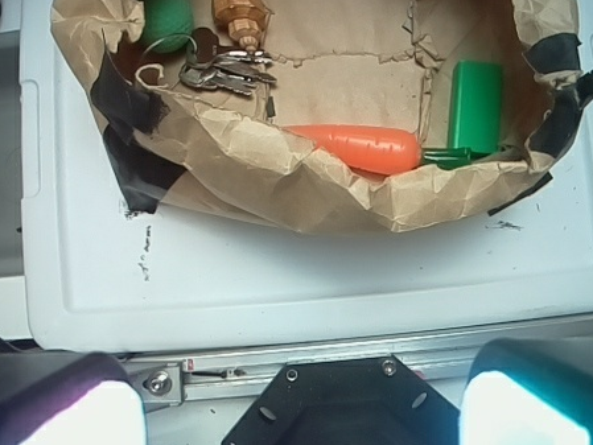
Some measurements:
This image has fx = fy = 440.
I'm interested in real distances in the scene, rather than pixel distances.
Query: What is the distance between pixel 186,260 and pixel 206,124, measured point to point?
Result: 0.128 m
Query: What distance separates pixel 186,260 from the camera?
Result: 0.290 m
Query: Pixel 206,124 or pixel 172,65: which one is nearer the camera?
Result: pixel 206,124
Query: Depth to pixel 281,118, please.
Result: 0.284 m
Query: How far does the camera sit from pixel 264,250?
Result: 0.290 m
